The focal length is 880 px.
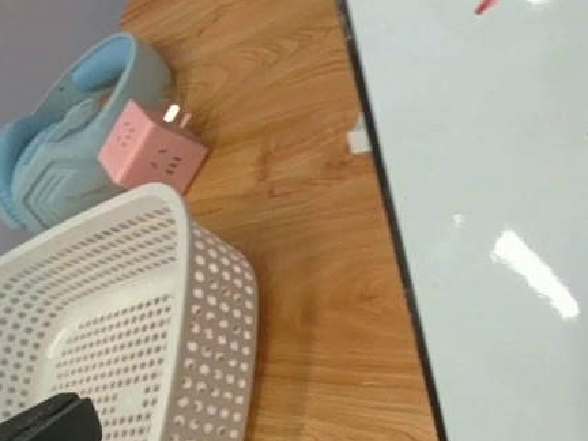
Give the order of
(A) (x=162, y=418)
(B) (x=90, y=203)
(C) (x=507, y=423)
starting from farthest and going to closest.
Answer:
(B) (x=90, y=203) > (A) (x=162, y=418) > (C) (x=507, y=423)

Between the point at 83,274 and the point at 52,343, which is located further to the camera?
the point at 52,343

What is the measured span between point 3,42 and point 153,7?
0.569ft

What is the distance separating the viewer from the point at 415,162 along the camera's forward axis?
35.5cm

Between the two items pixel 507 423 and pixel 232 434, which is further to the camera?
pixel 232 434

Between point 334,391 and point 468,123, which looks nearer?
point 468,123

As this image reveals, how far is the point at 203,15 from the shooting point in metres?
0.84

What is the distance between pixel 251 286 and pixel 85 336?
0.25 metres

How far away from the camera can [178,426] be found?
0.51 metres

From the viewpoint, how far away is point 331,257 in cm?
57.8

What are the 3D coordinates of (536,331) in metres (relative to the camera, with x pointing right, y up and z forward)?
(0.094, -0.043, 0.331)

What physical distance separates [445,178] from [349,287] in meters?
0.22

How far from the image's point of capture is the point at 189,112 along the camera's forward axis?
791mm

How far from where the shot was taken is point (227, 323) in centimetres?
56.5

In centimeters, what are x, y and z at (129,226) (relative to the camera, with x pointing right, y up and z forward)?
(-12.0, -0.6, 66.0)

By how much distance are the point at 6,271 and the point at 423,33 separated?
0.54 meters

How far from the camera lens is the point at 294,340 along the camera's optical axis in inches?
22.56

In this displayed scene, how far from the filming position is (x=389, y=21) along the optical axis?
1.136 ft

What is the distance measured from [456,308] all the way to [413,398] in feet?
0.45

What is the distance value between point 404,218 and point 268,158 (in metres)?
0.32

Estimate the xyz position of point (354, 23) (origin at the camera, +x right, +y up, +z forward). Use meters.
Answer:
(0.025, 0.078, 0.360)

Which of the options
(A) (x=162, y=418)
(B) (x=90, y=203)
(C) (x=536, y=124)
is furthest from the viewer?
(B) (x=90, y=203)

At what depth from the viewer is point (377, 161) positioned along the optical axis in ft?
1.22
